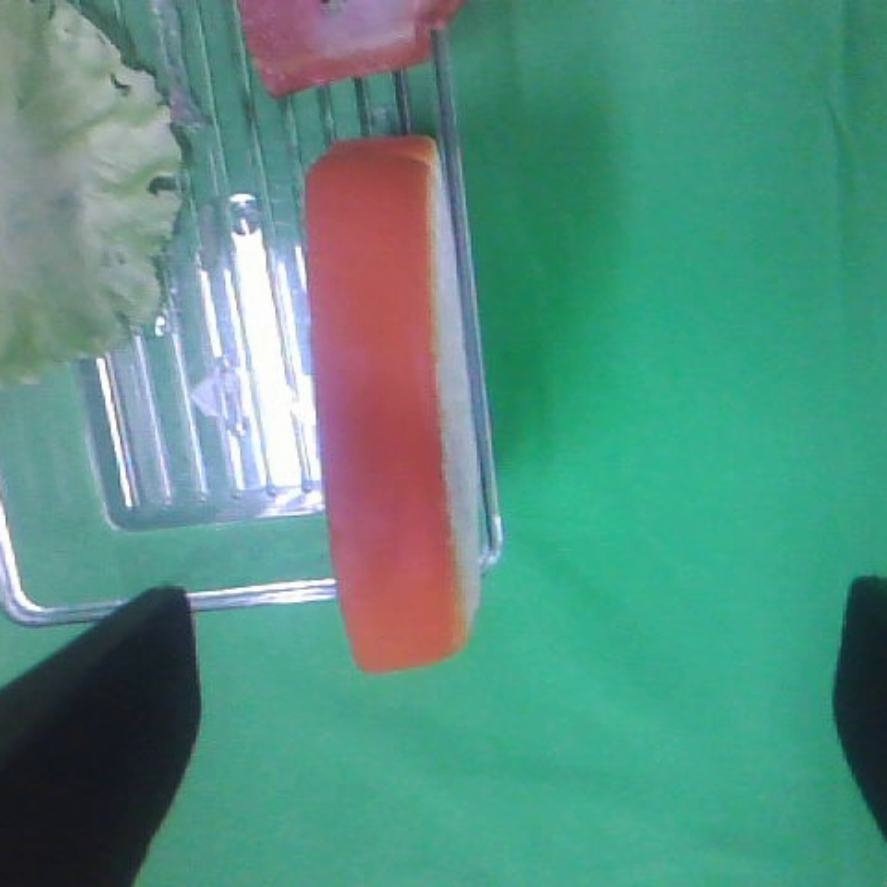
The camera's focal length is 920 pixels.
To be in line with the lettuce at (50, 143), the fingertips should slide 0.124 meters left.
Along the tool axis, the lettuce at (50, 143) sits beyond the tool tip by 0.169 meters.
